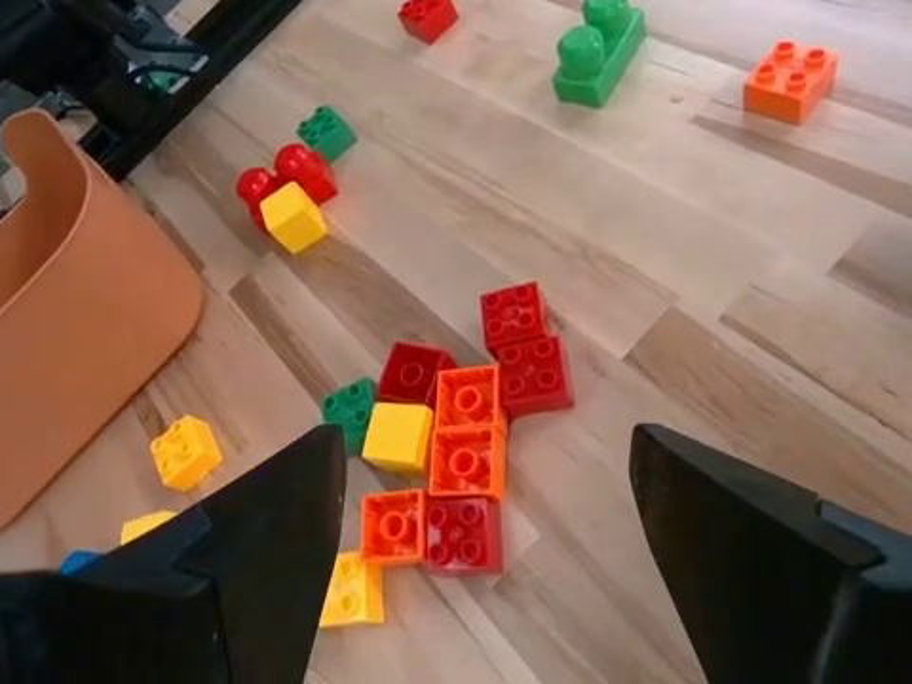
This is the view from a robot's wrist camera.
(1) If a flashlight at the green block at pixel column 597, row 48 were aimed straight at the small red plastic brick at pixel column 460, row 519, which way across the photo would its beam point, right or left?
[a] right
[b] left
Solution: [b] left
(2) Which is nearer to bumping into the bottom border of the picture: the green block at pixel column 597, row 48 or the small red plastic brick at pixel column 460, row 519?
[a] the green block
[b] the small red plastic brick
Solution: [b] the small red plastic brick
(3) To shift a digital zoom from framing the small red plastic brick at pixel column 460, row 519 to framing the green block at pixel column 597, row 48, which horizontal direction must the view pan in the image, left or right?
[a] left
[b] right
Solution: [b] right
